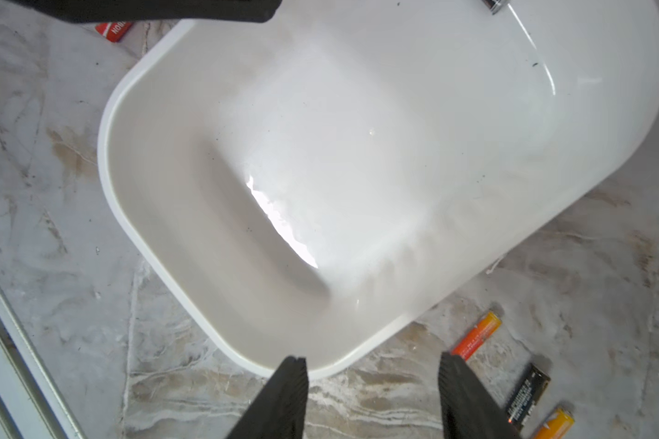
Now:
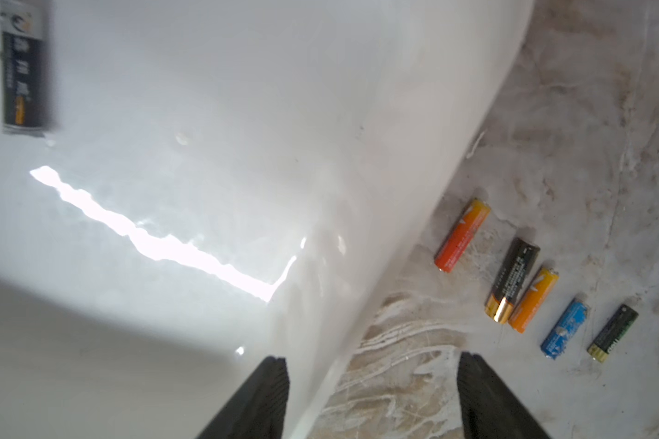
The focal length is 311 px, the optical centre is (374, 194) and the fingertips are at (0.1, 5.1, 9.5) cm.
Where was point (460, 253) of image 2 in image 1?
[470, 354]
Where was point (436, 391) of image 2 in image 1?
out of view
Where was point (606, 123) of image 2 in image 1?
[627, 279]
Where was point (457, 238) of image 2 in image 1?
[468, 339]
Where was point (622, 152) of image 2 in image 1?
[649, 312]
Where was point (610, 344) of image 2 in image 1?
out of view
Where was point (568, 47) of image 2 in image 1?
[583, 207]
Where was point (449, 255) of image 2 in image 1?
[459, 350]
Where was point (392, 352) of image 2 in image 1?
[395, 435]
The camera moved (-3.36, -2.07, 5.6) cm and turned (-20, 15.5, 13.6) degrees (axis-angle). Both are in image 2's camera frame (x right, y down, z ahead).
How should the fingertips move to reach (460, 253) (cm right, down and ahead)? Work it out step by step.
In image 1: (470, 354)
Lens distortion: small
With the camera's turn undone = (470, 354) rotated by (20, -15.5, -13.6) degrees = (396, 216)
Parallax in x = 396 - 460 = -64 px
Pixels from centre = 396 - 374 = 22 px
Depth = (focal length * move right - pixels from centre * move ahead) / parallax = (311 * (-3.36) - 22 * 5.6) / (-64) = (-1044.96 - 123.2) / (-64) = -1168.16 / (-64) = 18.3 cm
Right of the camera ~ 5.1 cm
Down from the camera ~ 3.2 cm
Offset = (right, down, depth) - fingertips = (5.1, 3.2, 18.3) - (0.1, 5.1, 9.5) = (5.0, -1.9, 8.8) cm
Between the fingers? no
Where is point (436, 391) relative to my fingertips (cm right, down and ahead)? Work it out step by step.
In image 1: out of view, so can't triangulate
Depth ~ 21.0 cm
Right of the camera ~ 4.2 cm
Down from the camera ~ 12.4 cm
Offset = (right, down, depth) - fingertips = (4.2, 12.4, 21.0) - (0.1, 5.1, 9.5) = (4.1, 7.3, 11.5) cm
Between the fingers? no
